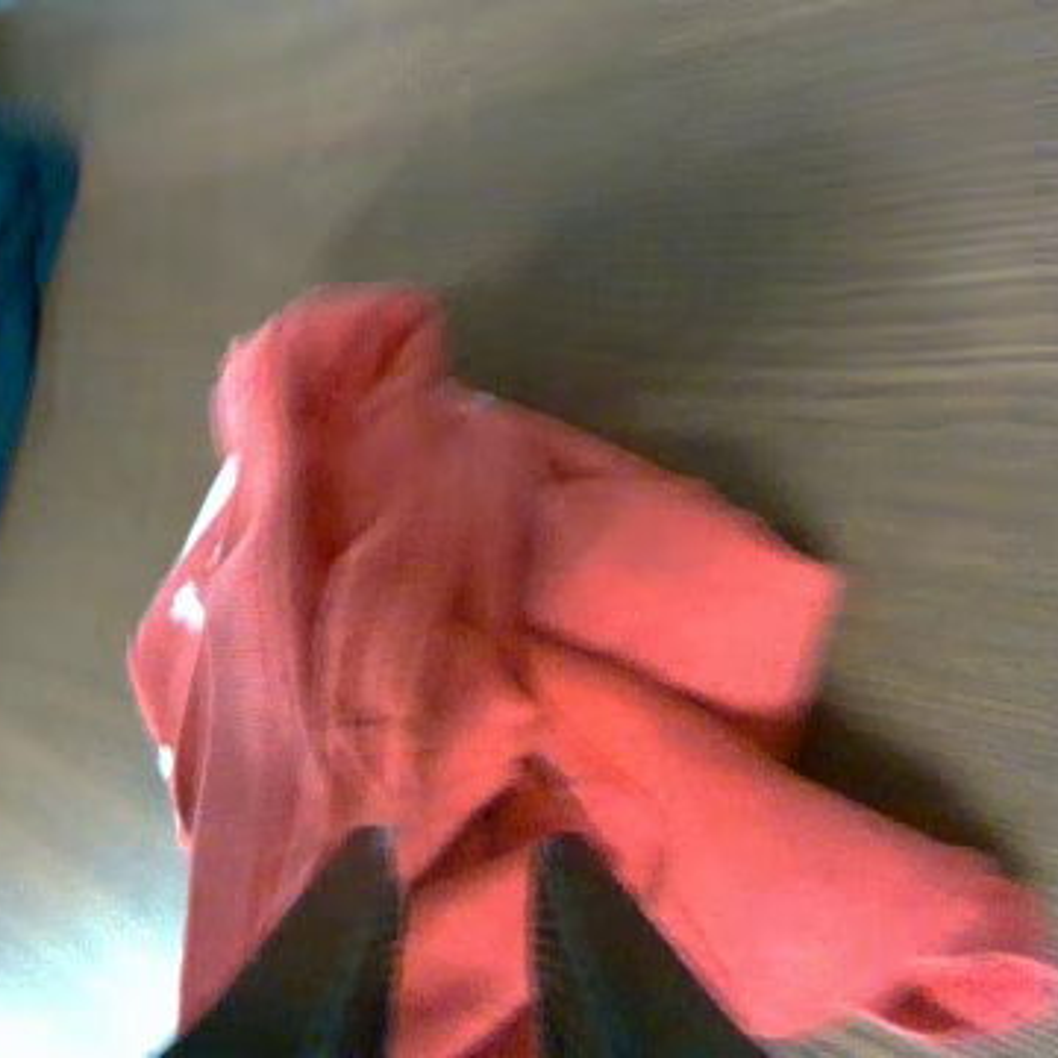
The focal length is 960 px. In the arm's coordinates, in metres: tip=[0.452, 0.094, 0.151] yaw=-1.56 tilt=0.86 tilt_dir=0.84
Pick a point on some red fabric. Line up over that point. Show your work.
Red fabric: pixel (480, 645)
Going straight down, the gripper lands at: (921, 746)
Gap right in the picture ≈ -0.077 m
Gap up in the picture ≈ 0.022 m
Picture right, in the arm's axes = (cos(yaw), sin(yaw)) = (cos(-1.56), sin(-1.56)) = (0.011, -1.000)
Picture up, in the arm's axes = (-sin(yaw), cos(yaw)) = (1.000, 0.011)
Move = gap right × picture right + gap up × picture up = -0.077 × (0.011, -1.000) + 0.022 × (1.000, 0.011) = (0.021, 0.077) m
Target = tip + move = (0.452, 0.094) + (0.021, 0.077) = (0.473, 0.171) m
Distance to move = √(0.021² + 0.077²) = 0.080 m
Already lined up (within 0.02 m)? 0.080 ≥ 0.02, so no
